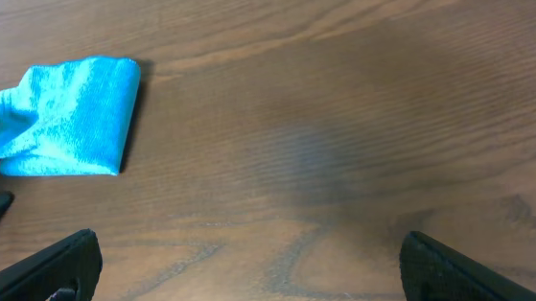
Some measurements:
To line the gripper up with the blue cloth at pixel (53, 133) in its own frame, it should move 175 millimeters left and 39 millimeters down.
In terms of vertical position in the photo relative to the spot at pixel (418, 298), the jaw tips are further up.
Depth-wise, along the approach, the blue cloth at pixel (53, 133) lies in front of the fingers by 183 millimeters.
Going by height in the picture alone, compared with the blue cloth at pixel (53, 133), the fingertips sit lower.
